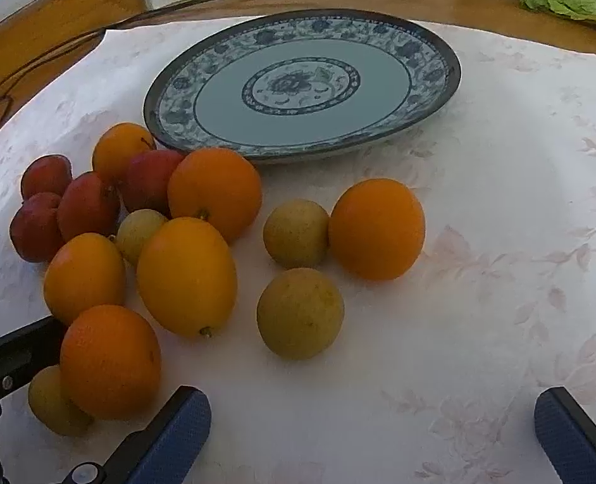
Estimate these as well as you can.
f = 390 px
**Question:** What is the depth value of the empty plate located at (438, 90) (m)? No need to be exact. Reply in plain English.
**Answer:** Along the camera's viewing axis, the empty plate located at (438, 90) is 0.18 m out.

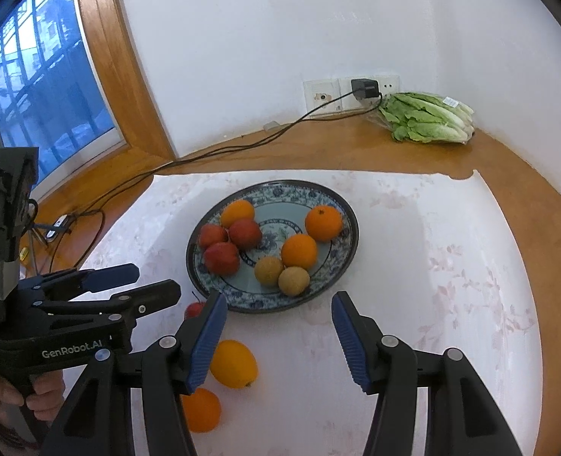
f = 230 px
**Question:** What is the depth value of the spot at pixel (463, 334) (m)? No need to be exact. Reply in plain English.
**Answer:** Along the camera's viewing axis, the spot at pixel (463, 334) is 0.13 m out.

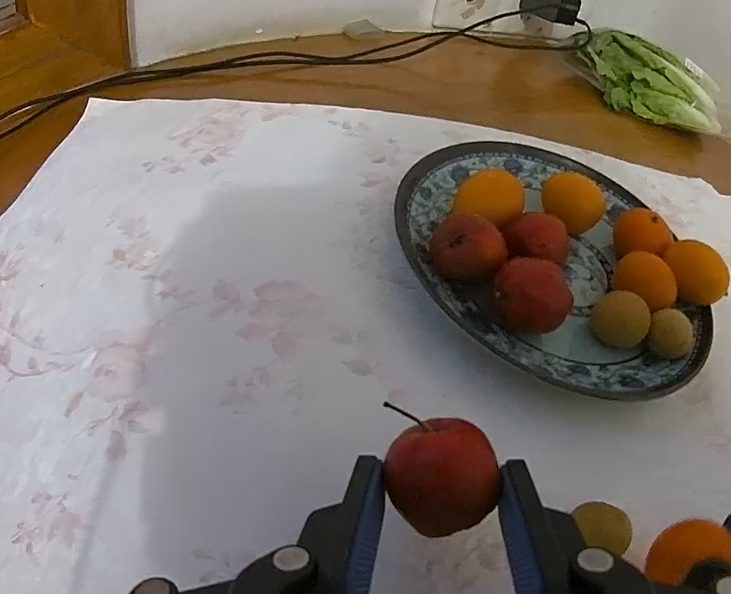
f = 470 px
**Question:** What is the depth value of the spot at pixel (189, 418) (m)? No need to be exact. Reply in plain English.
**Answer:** Along the camera's viewing axis, the spot at pixel (189, 418) is 0.15 m out.

